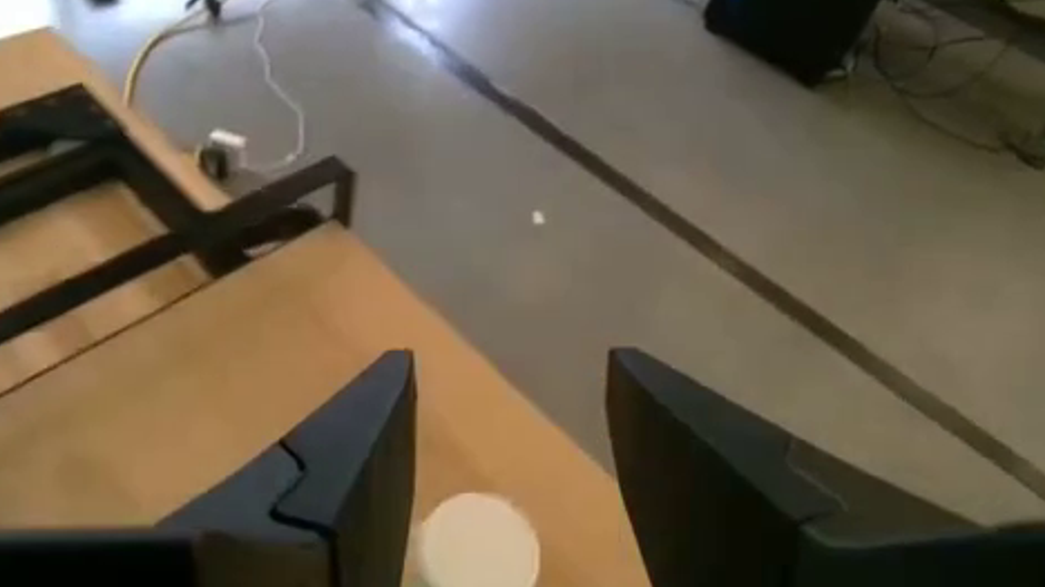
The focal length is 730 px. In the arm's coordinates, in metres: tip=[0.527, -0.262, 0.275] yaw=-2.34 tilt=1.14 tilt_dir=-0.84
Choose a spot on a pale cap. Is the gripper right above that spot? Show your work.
Pale cap: at (474, 547)
Where the gripper would land: (460, 548)
Gap right in the picture ≈ 0.004 m
Gap up in the picture ≈ 0.001 m
Picture right, in the arm's axes = (cos(yaw), sin(yaw)) = (cos(-2.34), sin(-2.34)) = (-0.696, -0.718)
Picture up, in the arm's axes = (-sin(yaw), cos(yaw)) = (0.718, -0.696)
Move = gap right * picture right + gap up * picture up = 0.004 * (-0.696, -0.718) + 0.001 * (0.718, -0.696) = (-0.002, -0.004) m
Goal = tip + move = (0.527, -0.262) + (-0.002, -0.004) = (0.525, -0.266) m
Length of the move = sqrt((-0.002)^2 + (-0.004)^2) = 0.004 m
Lined up (within 0.02 m)? 0.004 < 0.02, so yes
